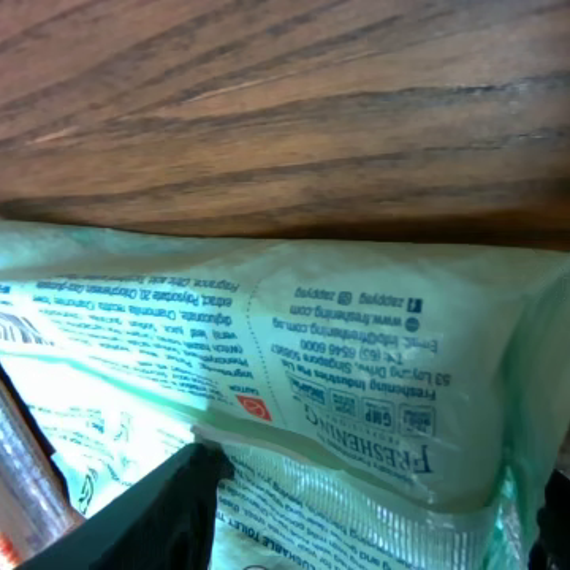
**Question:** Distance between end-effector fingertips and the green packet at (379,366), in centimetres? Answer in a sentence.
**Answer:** That's about 3.5 centimetres.

